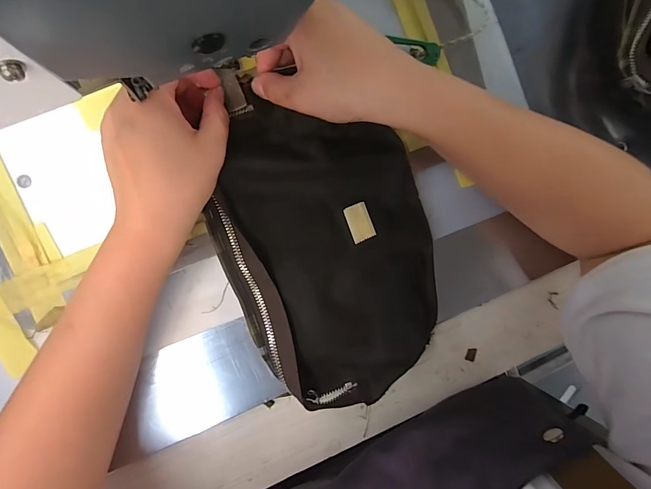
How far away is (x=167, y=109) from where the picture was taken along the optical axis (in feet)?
0.716

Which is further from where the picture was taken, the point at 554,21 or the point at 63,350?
the point at 554,21

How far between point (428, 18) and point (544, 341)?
29.4 centimetres

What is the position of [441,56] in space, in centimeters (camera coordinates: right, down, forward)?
(9.5, -15.4, 29.8)

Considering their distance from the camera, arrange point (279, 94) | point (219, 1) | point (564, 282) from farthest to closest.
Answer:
point (564, 282) → point (279, 94) → point (219, 1)

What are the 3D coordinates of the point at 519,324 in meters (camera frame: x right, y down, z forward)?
(0.177, 0.073, 0.331)

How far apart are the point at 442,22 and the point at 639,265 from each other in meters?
0.231

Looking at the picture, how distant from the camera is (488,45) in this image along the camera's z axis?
0.302m

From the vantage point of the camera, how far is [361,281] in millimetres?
288

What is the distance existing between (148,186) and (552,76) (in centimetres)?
38.7

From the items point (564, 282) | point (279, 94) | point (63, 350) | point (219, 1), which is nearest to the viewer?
point (219, 1)

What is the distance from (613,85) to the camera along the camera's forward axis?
333 mm

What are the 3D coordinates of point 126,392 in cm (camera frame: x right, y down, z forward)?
(-13.9, 10.3, 25.0)

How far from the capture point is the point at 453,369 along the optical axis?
0.322 meters

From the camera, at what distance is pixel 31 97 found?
14.1cm

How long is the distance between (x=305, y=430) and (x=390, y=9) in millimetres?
355

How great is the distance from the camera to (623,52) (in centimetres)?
30.2

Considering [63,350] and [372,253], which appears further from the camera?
[372,253]

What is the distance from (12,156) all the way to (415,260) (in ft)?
1.025

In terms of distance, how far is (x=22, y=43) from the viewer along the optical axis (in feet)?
0.351

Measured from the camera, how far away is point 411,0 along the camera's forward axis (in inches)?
11.62

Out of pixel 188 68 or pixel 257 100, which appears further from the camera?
pixel 257 100

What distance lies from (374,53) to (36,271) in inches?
10.94
